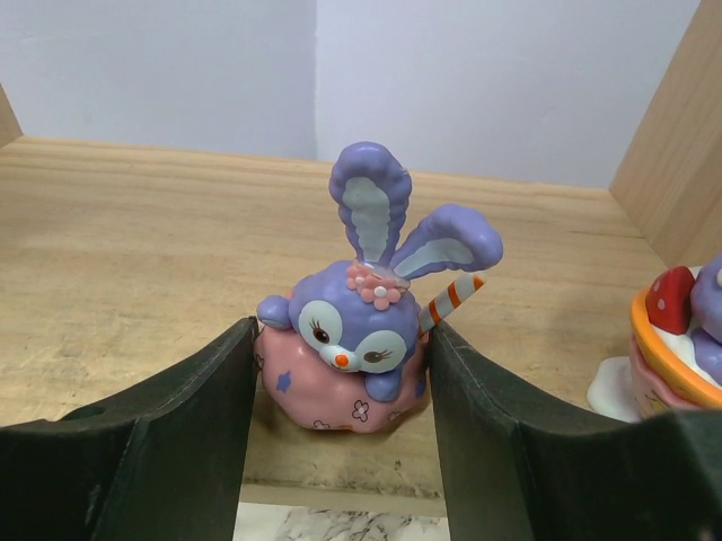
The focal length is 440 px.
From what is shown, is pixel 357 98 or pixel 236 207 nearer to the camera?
pixel 236 207

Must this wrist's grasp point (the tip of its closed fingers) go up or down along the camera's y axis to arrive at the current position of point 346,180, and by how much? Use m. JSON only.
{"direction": "up", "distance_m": 0.038}

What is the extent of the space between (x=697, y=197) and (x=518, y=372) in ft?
0.419

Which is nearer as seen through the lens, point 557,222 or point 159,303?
point 159,303

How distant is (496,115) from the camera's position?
46.2cm

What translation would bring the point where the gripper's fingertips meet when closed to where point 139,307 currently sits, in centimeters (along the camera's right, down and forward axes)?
(-8.2, -0.6, 2.4)

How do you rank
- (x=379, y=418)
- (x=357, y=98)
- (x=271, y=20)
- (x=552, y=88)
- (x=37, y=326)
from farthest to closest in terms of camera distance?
(x=357, y=98), (x=271, y=20), (x=552, y=88), (x=37, y=326), (x=379, y=418)

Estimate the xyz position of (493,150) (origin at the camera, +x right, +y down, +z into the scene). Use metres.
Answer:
(0.142, -0.138, 0.483)

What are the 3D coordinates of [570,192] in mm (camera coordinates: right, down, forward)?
(127, -52, 271)

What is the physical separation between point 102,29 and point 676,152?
0.460 meters

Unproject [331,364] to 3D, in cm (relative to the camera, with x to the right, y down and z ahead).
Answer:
(-0.9, 2.3, 11.6)

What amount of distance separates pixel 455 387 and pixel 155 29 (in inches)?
18.85

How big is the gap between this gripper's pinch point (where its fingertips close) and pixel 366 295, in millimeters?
45

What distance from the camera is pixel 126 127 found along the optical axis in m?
0.453

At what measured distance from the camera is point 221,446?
0.339ft

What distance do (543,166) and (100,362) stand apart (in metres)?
0.433

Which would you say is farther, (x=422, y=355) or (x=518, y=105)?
(x=518, y=105)

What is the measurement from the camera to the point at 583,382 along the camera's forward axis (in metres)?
0.162

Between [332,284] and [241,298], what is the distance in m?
0.083

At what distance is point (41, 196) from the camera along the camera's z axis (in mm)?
225

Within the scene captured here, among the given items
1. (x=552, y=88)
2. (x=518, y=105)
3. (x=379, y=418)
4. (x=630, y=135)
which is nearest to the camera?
(x=379, y=418)

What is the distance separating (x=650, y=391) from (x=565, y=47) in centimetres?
37.0

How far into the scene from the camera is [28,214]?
213mm

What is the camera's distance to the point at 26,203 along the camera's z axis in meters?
0.219

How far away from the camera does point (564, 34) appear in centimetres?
38.7

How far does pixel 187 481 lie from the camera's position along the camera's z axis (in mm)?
84

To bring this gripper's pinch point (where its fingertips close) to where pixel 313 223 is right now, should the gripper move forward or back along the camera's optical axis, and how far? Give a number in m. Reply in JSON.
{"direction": "forward", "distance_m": 0.076}
